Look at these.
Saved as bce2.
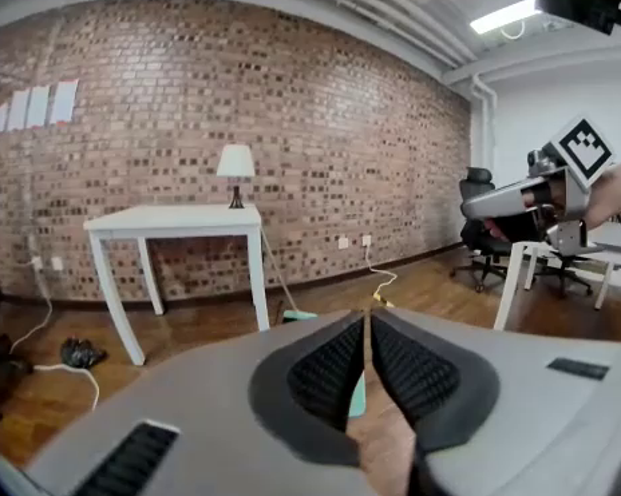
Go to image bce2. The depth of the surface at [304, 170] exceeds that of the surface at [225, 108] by 0.31 m.
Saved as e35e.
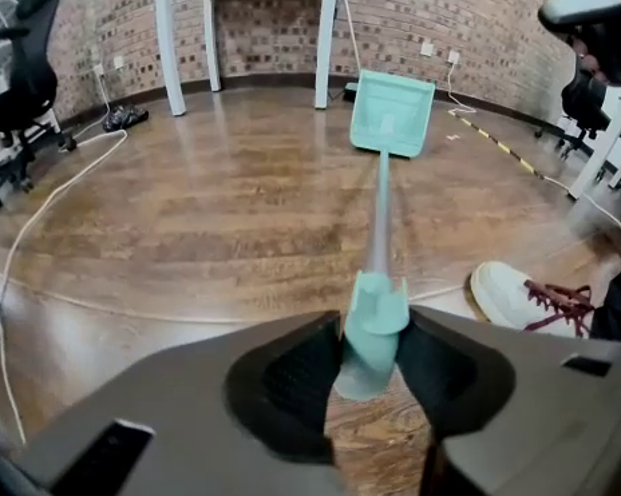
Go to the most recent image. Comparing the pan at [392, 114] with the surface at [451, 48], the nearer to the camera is the pan at [392, 114].
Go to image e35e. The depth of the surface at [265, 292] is 0.30 m.
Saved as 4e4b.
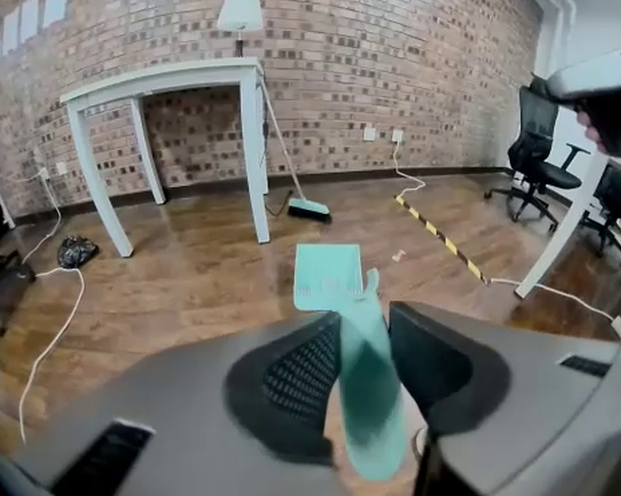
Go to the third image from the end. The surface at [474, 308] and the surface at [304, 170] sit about 1.65 m from each other.
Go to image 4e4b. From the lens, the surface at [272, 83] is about 0.94 m away.
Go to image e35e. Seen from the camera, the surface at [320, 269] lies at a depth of 0.32 m.
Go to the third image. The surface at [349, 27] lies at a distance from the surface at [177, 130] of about 1.19 m.
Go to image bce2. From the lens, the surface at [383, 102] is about 1.46 m away.
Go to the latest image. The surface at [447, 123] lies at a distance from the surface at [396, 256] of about 1.38 m.
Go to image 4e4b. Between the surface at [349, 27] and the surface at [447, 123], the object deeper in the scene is the surface at [447, 123].
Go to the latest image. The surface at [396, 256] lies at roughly 0.85 m from the camera.
